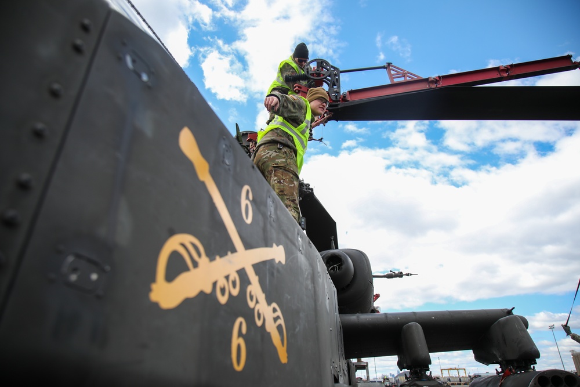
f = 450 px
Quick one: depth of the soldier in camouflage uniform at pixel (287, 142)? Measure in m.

4.007

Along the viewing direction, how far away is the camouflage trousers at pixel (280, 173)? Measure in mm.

3854

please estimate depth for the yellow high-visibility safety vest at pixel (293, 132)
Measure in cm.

415.1

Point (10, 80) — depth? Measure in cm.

151.1

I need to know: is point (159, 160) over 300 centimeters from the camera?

No.

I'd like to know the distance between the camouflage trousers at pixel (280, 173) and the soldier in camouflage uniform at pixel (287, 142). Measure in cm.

32.9

